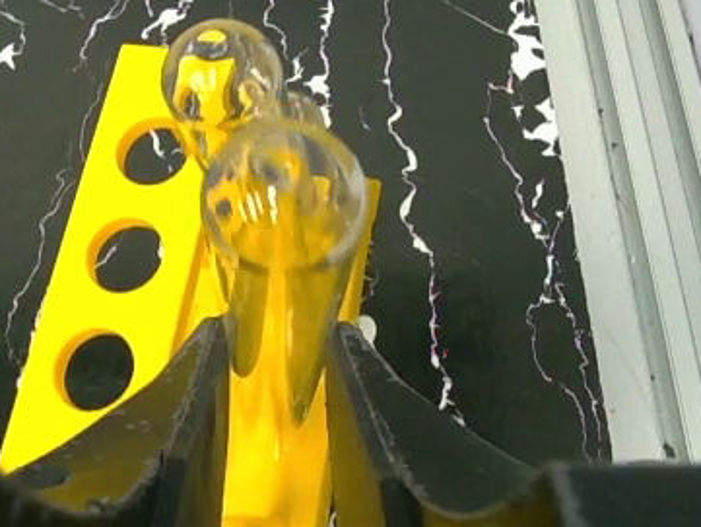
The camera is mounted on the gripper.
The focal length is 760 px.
**Question:** Farther one, the point at (437, 26) or the point at (146, 436)?
**Answer:** point at (437, 26)

**Question:** At what distance from the camera does the point at (476, 14) appear (cm)? Leave out the unit.
**Answer:** 32.9

**Question:** need distance the point at (476, 14) to the point at (536, 156)
(Unit: cm) Leave out the unit.
**Answer:** 7.2

**Question:** I'd like the distance from the camera to the point at (536, 156). (Unit: cm) Leave out the unit.
**Answer:** 30.3

**Question:** If I drew a straight line from the point at (550, 271) to the point at (146, 436), how long would it be (cm)? Leave out the unit.
**Answer:** 22.4

**Question:** How far off is the point at (593, 308) from whoever took this picture (cm)? Leave out the unit.
**Answer:** 29.6

**Question:** Depth to the point at (451, 238), please. (Unit: cm) Leave out the unit.
**Answer:** 29.5

